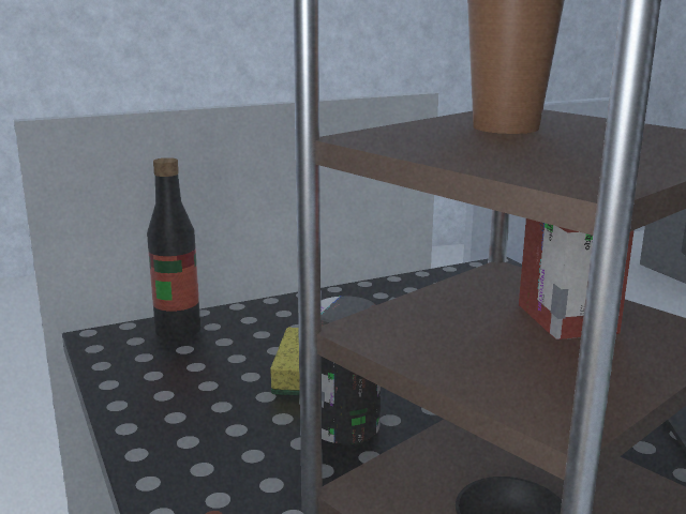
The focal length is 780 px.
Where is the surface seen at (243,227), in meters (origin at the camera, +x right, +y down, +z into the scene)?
(-0.175, -0.052, 1.371)

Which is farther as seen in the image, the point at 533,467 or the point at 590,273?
the point at 533,467

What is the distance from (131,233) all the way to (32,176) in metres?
0.179

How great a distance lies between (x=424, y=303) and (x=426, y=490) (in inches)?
6.54

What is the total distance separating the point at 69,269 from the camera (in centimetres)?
126.0

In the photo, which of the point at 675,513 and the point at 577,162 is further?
the point at 675,513

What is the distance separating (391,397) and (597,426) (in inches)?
17.58

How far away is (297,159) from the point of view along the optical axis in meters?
0.578

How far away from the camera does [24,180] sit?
3.898 ft

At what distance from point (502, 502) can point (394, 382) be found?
0.177 meters

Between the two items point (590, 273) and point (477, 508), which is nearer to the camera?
point (590, 273)

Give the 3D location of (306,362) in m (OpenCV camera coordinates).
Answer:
(-0.030, 0.086, 0.632)

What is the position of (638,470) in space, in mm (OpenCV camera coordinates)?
(272, 197, 716)

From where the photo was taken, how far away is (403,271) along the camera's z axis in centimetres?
155.2

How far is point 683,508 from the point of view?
66.6 cm

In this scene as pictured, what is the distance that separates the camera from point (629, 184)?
39.4cm

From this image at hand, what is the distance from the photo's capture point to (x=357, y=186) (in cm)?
144.6

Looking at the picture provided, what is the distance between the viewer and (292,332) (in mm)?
956

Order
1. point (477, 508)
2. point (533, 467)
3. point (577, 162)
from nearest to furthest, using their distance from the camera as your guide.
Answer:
1. point (577, 162)
2. point (477, 508)
3. point (533, 467)

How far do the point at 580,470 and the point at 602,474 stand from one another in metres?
0.286

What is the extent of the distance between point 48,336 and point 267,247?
0.398 metres

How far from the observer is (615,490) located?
688mm

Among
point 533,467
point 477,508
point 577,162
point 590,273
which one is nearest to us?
point 590,273
